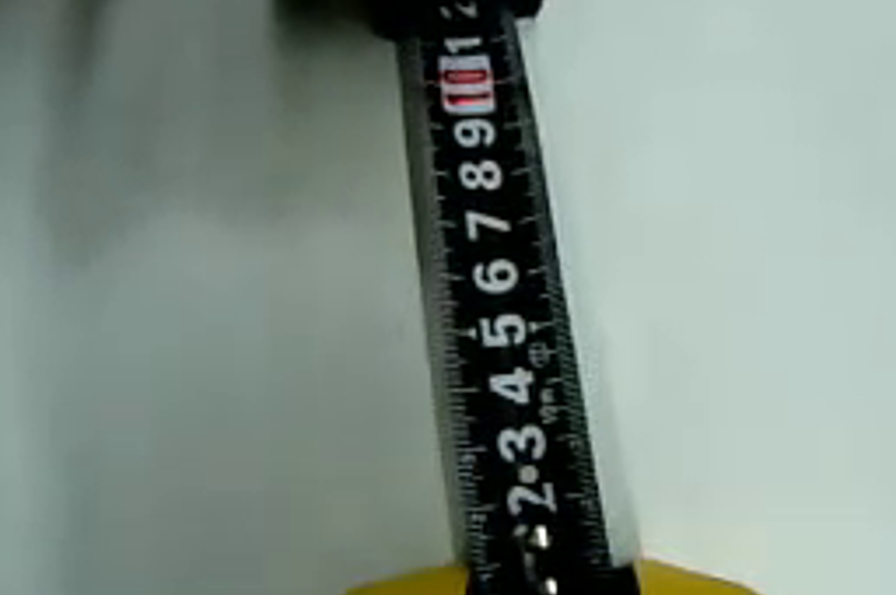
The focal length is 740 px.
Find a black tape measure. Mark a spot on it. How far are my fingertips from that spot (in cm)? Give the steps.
Where the fingertips would meet: at (570, 536), depth ≈ 12.5 cm
Black tape measure: at (509, 376), depth ≈ 12.0 cm
Ahead = object depth - fingertip depth = 12.0 - 12.5 = -0.5 cm
Right of the fingertips ≈ -1.1 cm
Down from the fingertips ≈ -3.2 cm
Distance = sqrt(ahead^2 + right^2 + down^2) = sqrt((-0.5)^2 + (-1.1)^2 + (-3.2)^2) = 3.4 cm
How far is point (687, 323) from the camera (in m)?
0.141
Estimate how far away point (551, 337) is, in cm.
12.3
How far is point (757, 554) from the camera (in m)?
0.125
